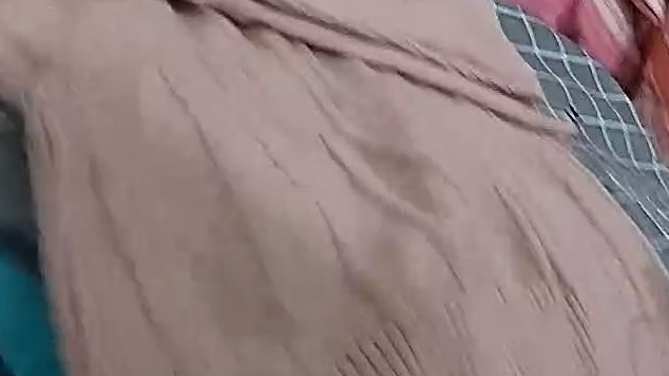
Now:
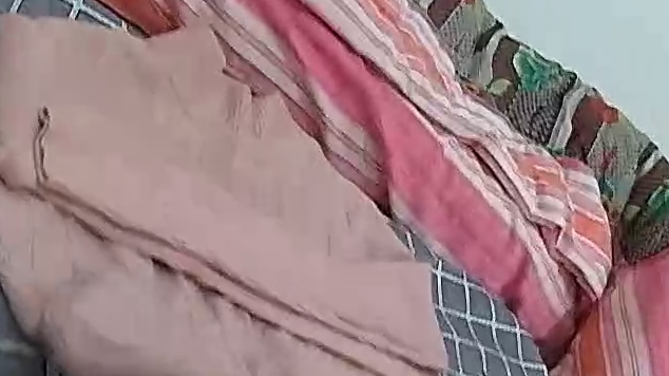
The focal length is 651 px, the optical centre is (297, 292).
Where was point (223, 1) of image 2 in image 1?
out of view
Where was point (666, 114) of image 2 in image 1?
out of view
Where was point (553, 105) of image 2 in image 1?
out of view
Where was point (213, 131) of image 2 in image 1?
out of view
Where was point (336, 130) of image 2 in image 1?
out of view
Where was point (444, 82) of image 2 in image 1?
out of view
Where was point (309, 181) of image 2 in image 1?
out of view
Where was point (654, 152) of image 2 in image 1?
out of view
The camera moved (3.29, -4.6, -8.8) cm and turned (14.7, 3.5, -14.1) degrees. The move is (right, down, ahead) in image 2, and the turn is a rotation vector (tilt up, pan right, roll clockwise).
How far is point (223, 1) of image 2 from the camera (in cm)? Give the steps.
Same point in image 1: out of view, so can't triangulate
Depth by eye ≈ 51.1 cm
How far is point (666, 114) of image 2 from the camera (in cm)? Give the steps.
Same point in image 1: out of view, so can't triangulate
Depth by eye ≈ 104.3 cm
